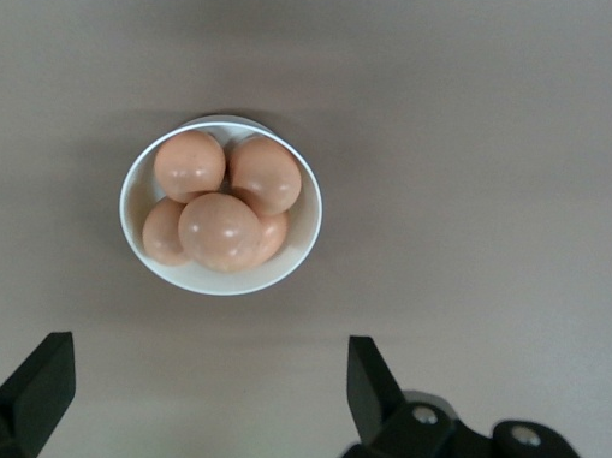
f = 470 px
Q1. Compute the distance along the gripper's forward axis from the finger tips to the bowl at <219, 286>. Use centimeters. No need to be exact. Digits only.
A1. 13

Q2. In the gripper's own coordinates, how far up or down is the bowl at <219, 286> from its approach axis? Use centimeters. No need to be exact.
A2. down 3

